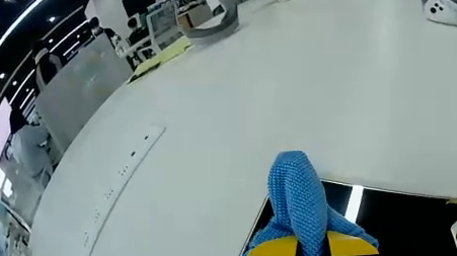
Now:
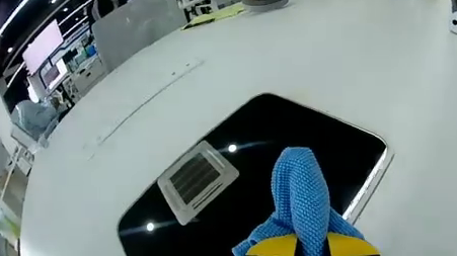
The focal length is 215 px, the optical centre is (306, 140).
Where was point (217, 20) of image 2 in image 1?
[163, 64]
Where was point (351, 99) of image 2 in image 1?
[399, 153]
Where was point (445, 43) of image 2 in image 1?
[436, 37]
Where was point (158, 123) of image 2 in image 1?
[141, 244]
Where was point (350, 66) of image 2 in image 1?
[367, 98]
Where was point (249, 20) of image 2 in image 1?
[200, 56]
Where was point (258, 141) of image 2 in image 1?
out of view
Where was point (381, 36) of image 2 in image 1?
[372, 46]
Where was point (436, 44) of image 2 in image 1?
[429, 41]
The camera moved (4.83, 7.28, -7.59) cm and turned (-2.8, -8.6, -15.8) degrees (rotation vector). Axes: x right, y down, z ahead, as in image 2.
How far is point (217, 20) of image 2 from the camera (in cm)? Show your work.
Match in image 1: (163, 64)
Lens distortion: too large to triangulate
Depth ≈ 64.9 cm
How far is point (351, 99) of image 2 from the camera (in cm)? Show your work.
Match in image 1: (399, 153)
Lens distortion: too large to triangulate
Depth ≈ 23.2 cm
